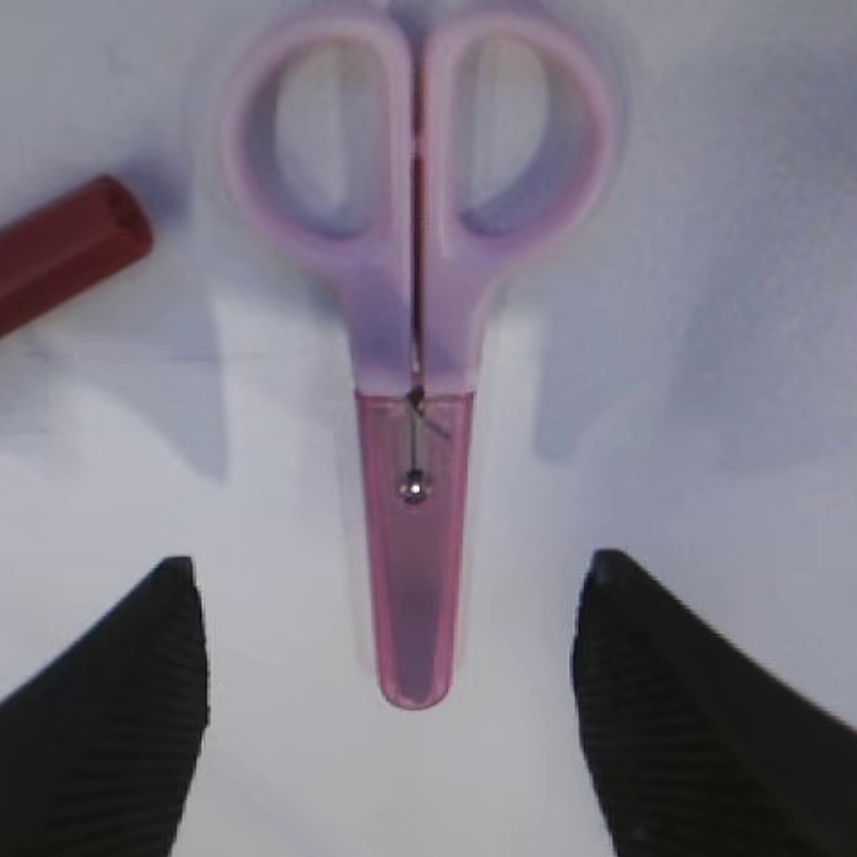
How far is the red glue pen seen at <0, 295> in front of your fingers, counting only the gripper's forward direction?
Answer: It's 1.6 centimeters.
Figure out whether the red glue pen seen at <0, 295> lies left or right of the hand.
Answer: Easy: left.
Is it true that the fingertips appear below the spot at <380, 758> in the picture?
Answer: No.
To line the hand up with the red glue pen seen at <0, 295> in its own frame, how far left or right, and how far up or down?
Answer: It's 5.2 centimeters to the left and 3.6 centimeters up in the gripper's frame.
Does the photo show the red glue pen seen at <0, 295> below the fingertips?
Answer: No.
